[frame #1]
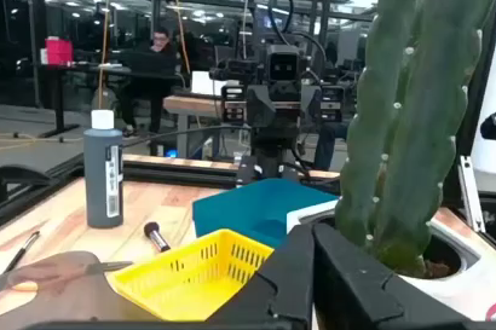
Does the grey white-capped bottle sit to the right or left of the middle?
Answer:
Left
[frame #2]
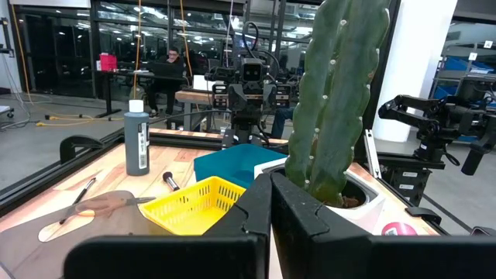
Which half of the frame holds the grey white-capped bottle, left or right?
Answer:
Left
